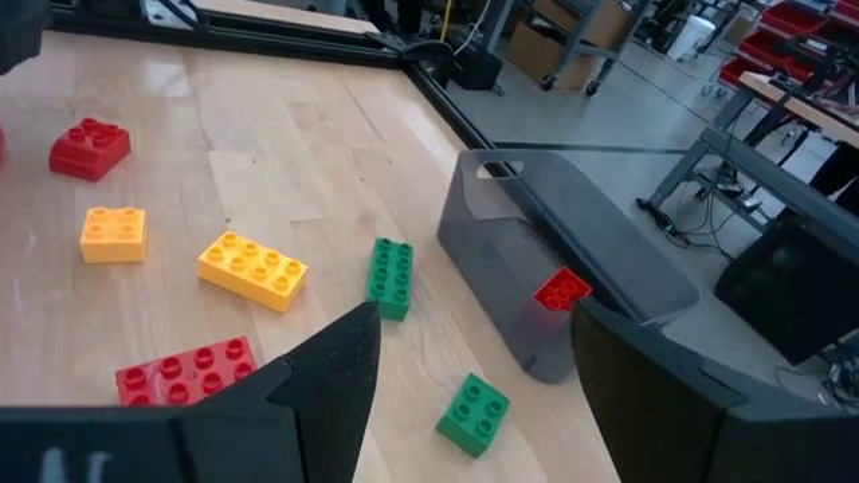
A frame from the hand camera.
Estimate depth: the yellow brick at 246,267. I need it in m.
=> approx. 0.287 m
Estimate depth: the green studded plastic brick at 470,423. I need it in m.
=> approx. 0.261 m
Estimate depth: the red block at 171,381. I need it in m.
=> approx. 0.223 m
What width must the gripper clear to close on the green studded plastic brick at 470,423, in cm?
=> approx. 3.0 cm
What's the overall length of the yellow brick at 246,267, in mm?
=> approx. 66 mm
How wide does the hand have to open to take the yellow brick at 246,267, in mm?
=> approx. 35 mm
